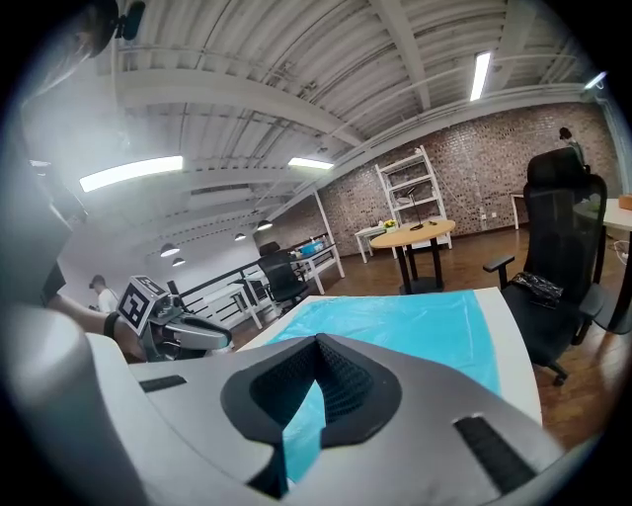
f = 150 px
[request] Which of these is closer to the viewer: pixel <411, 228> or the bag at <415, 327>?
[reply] the bag at <415, 327>
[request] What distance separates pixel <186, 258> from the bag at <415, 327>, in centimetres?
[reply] 675.2 cm
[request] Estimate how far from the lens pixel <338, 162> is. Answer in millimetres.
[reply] 3287 mm
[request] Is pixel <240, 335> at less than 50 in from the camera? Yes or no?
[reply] no
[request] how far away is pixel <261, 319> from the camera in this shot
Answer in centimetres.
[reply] 244.2 cm
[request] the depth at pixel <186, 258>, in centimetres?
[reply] 456.6 cm
